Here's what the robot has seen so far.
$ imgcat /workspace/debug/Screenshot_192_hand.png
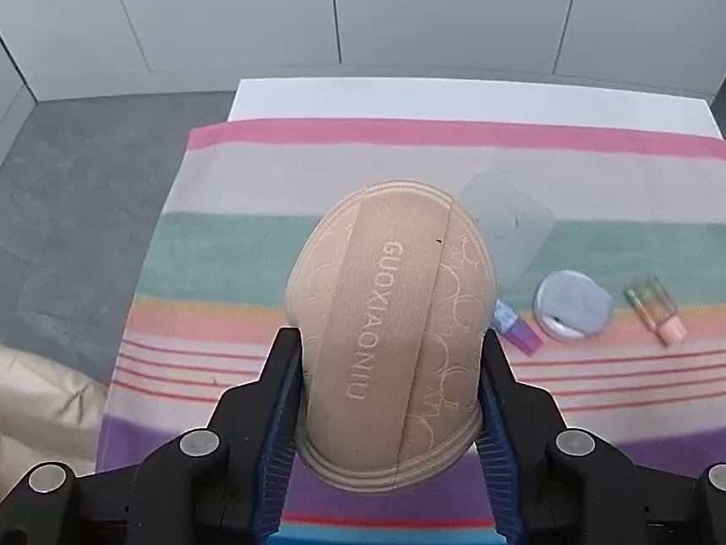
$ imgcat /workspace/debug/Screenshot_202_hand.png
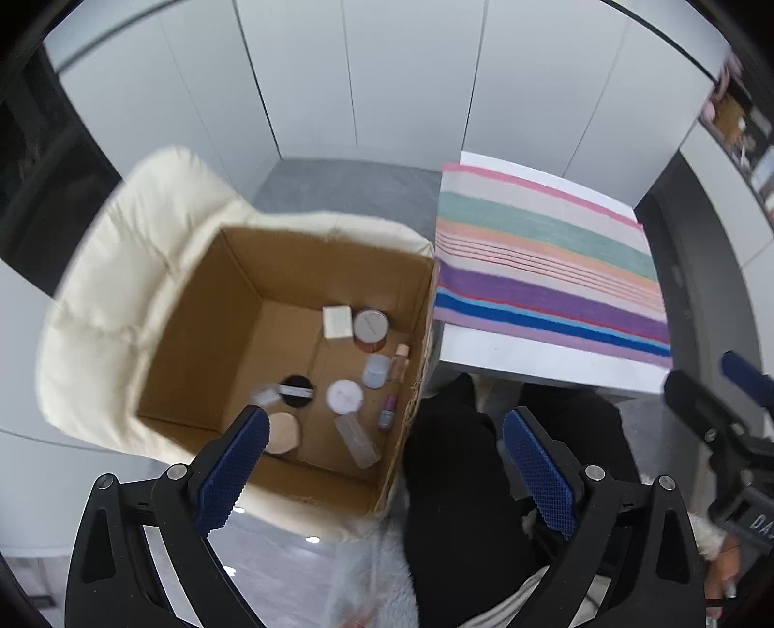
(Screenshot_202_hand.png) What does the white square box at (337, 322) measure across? 5 centimeters.
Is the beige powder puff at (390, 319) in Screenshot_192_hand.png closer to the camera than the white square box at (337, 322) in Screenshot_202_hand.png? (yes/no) Yes.
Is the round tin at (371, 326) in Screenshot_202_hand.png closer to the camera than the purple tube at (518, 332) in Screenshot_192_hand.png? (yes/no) No.
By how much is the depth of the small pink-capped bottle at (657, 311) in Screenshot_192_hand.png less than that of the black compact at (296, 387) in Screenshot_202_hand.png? 7 centimeters.
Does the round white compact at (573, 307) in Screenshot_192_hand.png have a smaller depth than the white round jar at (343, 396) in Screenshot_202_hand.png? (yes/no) Yes.
